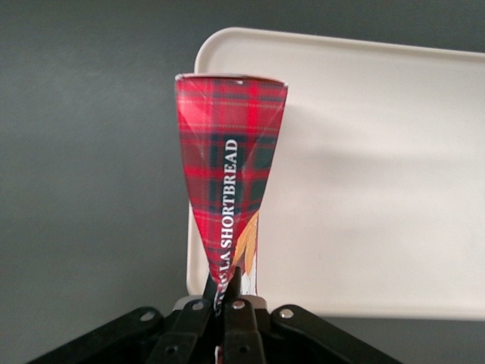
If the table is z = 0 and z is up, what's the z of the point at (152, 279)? 0mm
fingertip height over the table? 129mm
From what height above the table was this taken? 278mm
